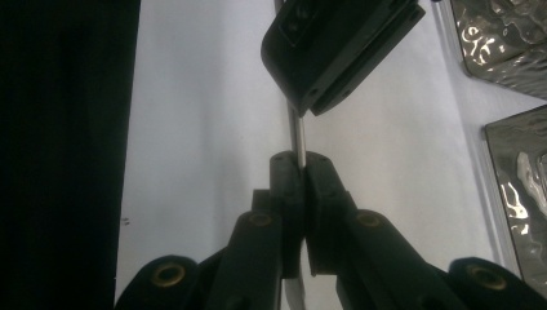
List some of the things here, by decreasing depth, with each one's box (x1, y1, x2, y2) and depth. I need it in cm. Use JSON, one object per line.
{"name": "clear plastic container", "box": [445, 0, 547, 99], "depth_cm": 22.1}
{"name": "clear plastic container", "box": [485, 107, 547, 297], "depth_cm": 21.1}

